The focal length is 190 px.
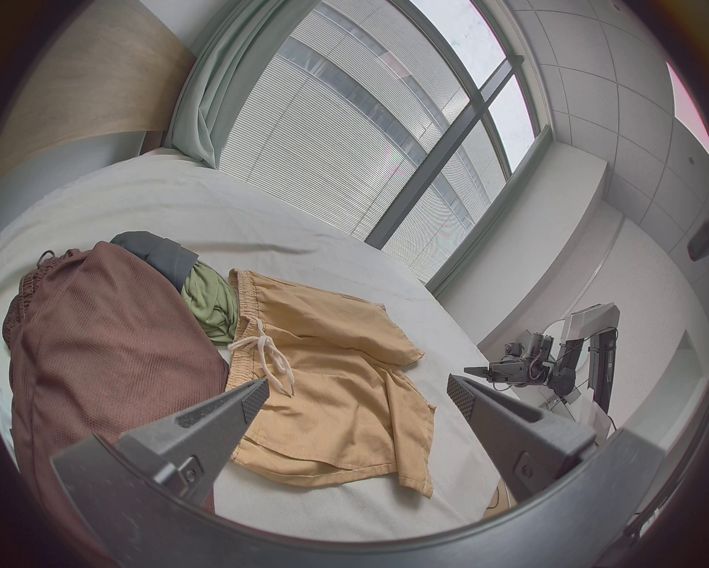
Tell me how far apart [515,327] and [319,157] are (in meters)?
2.612

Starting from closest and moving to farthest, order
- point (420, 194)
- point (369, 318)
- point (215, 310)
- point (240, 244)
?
point (215, 310)
point (240, 244)
point (369, 318)
point (420, 194)

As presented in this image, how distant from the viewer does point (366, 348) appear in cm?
37.8

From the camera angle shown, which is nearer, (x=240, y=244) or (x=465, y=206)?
(x=240, y=244)

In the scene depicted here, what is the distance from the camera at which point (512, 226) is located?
1.625m

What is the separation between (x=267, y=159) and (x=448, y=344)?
4.374ft

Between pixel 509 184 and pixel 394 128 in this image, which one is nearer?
pixel 394 128

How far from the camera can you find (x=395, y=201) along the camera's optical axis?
1.451 m

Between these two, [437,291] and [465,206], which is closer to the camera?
[465,206]

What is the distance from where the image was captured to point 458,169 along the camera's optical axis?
1.359m

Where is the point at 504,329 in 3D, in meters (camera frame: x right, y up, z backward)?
(1.752, -0.522, -1.827)

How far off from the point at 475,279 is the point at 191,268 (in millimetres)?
2241

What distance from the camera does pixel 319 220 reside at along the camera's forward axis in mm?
1125

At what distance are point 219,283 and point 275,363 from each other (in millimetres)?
154

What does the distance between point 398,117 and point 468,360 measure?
5.020ft

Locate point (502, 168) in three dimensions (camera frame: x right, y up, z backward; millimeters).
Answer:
(1575, 1230, -1509)

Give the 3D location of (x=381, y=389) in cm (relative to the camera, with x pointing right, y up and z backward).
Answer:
(5.4, -20.5, -34.2)

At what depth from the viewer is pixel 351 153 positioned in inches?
42.61

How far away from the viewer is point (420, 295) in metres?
1.160

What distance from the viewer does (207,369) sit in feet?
0.584

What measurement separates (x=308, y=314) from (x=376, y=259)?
0.947m

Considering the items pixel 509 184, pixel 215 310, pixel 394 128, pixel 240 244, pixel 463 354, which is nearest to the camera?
pixel 215 310

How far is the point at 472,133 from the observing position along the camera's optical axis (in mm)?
1194
